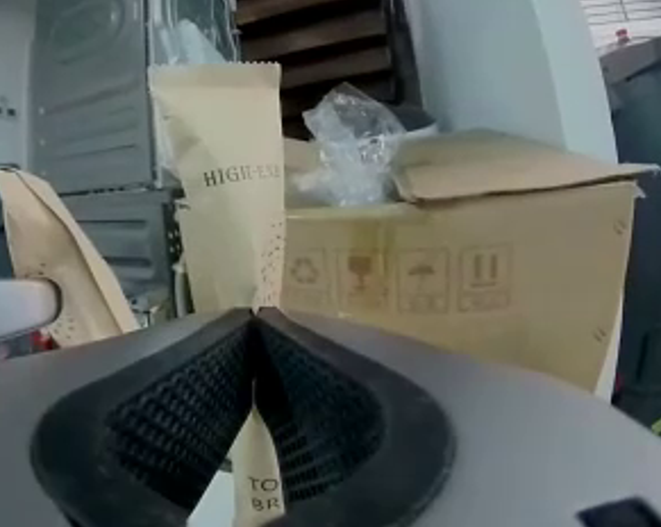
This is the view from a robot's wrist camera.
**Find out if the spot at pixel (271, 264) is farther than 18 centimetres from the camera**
No.

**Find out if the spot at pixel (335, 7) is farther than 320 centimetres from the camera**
No.

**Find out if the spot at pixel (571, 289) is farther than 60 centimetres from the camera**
No.

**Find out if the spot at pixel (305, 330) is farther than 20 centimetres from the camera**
No.

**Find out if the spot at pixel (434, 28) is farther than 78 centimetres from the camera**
Yes.

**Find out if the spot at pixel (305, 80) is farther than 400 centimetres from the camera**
No.

